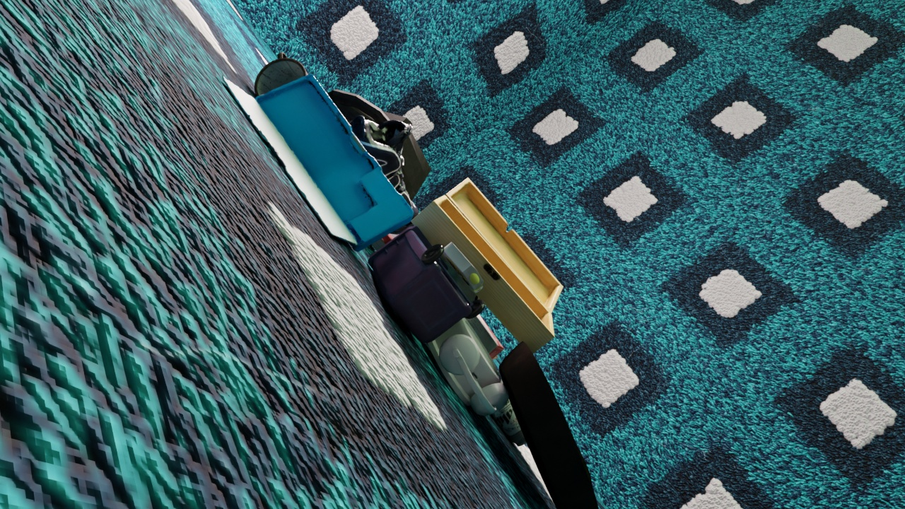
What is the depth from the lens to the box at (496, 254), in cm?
98.6
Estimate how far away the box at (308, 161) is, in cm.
81.4
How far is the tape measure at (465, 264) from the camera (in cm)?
81.9
